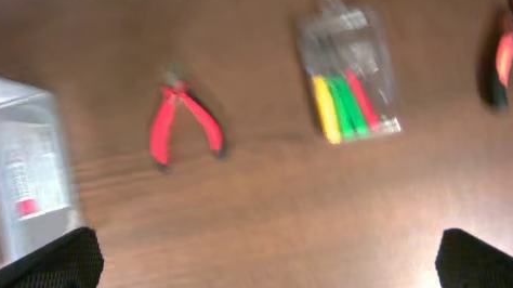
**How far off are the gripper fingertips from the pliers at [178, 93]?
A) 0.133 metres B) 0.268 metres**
B)

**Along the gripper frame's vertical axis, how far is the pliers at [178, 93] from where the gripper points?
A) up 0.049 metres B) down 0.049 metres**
B)

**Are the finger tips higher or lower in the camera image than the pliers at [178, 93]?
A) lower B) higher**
A)

